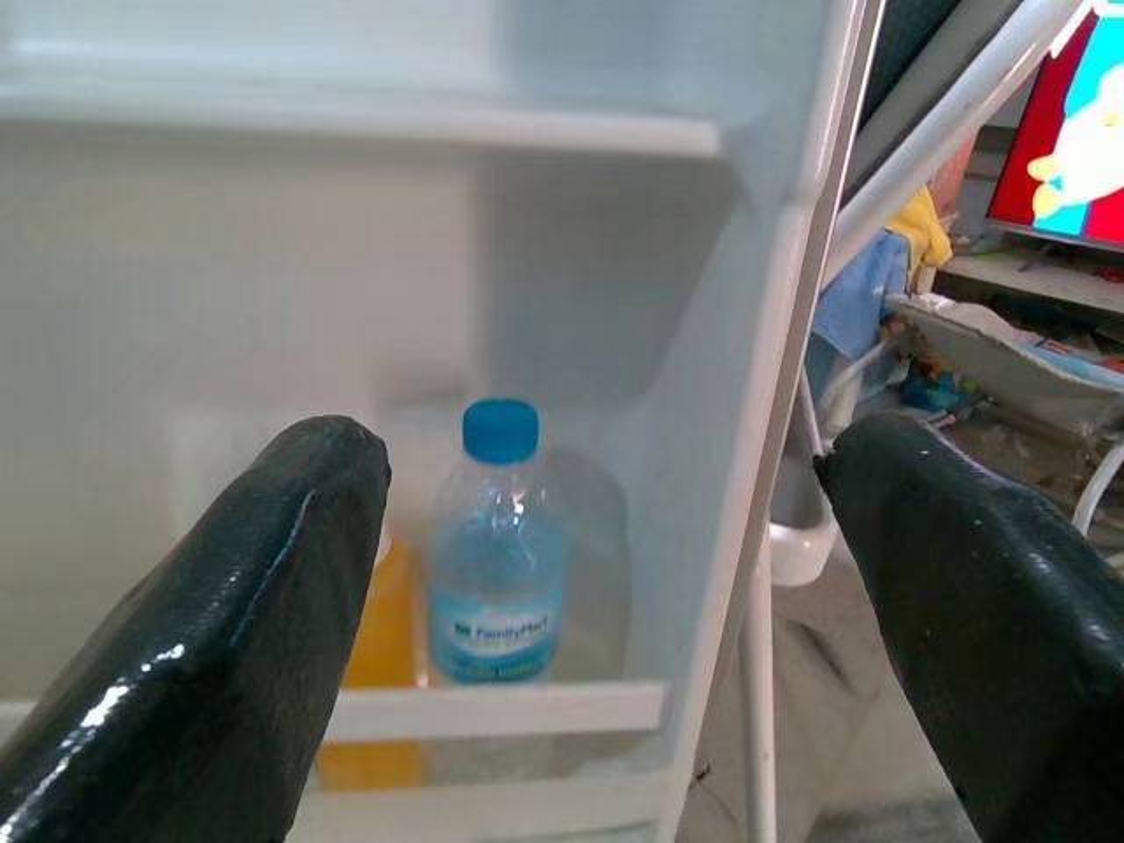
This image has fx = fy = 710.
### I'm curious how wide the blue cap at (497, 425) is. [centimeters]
2.8

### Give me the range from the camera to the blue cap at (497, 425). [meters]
0.265

